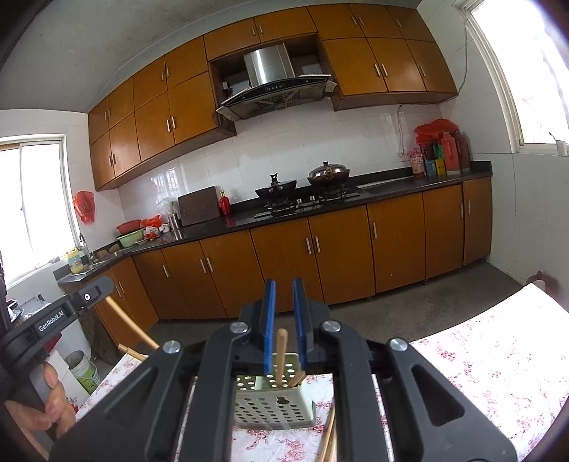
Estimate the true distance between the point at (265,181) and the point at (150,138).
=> 3.6 ft.
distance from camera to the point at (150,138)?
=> 4.8 ft.
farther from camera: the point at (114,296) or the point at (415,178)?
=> The point at (415,178).
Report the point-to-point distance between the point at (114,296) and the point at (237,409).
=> 5.3 ft.
